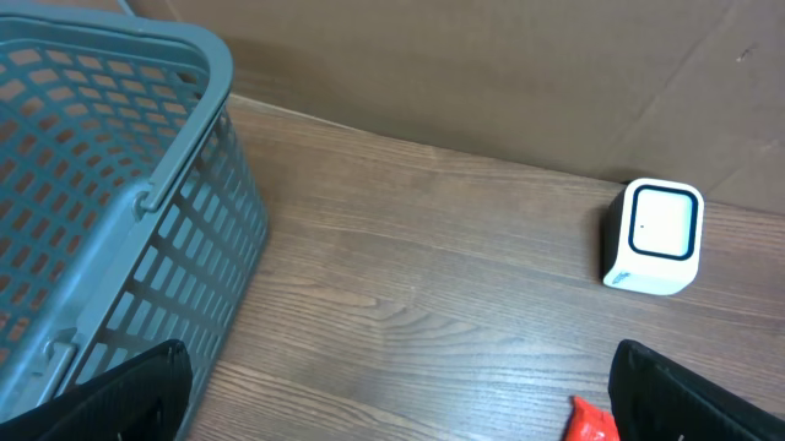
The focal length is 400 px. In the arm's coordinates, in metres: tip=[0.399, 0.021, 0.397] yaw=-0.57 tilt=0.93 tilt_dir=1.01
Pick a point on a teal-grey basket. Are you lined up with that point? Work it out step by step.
Teal-grey basket: pixel (135, 214)
Where the gripper would land, going straight down: (394, 413)
Offset right in the image ≈ -0.182 m
Offset up in the image ≈ 0.116 m
Image right, in the arm's axes = (cos(yaw), sin(yaw)) = (cos(-0.57), sin(-0.57)) = (0.842, -0.540)
Image up, in the arm's axes = (-sin(yaw), cos(yaw)) = (0.540, 0.842)
Move = offset right · image right + offset up · image up = -0.182 · (0.842, -0.540) + 0.116 · (0.540, 0.842) = (-0.091, 0.196) m
Goal = tip + move = (0.399, 0.021) + (-0.091, 0.196) = (0.308, 0.217) m
Length of the move = √((-0.091)² + 0.196²) = 0.216 m
Lined up (within 0.02 m)? 0.216 ≥ 0.02, so no
